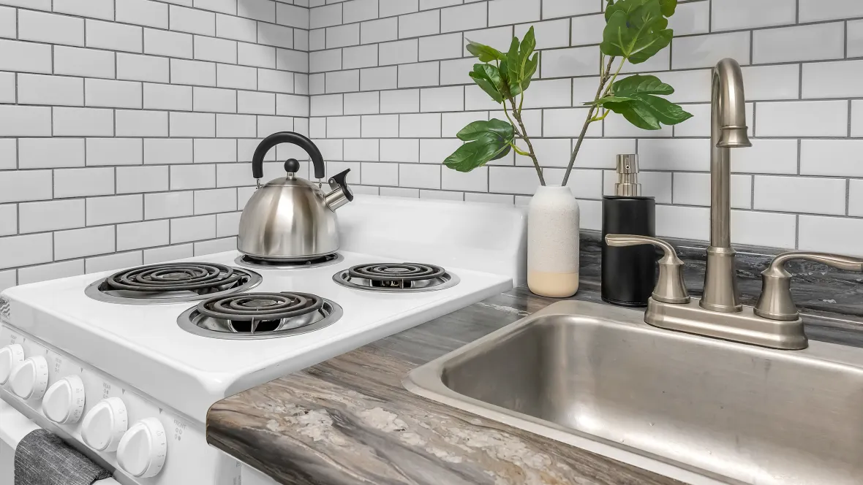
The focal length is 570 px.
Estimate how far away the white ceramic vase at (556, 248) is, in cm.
111.1
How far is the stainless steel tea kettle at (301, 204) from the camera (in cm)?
133.0
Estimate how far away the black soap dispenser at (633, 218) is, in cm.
104.9
